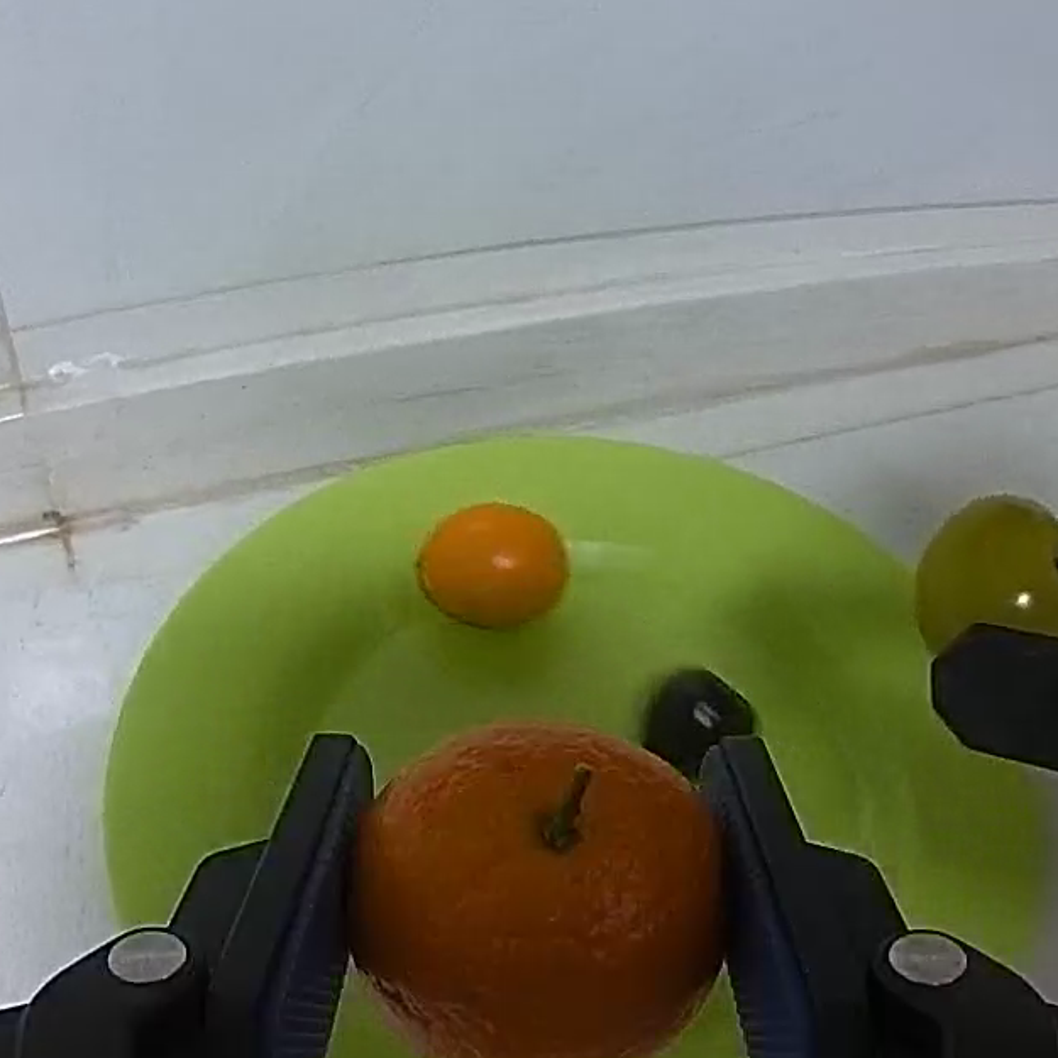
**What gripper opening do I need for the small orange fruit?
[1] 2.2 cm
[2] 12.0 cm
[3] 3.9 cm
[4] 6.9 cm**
[3]

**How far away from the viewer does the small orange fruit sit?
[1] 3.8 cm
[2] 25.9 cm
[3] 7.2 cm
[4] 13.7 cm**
[2]

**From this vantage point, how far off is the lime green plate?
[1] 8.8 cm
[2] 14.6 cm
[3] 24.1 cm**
[3]

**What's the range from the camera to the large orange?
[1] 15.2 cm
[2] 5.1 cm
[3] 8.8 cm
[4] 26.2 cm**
[3]

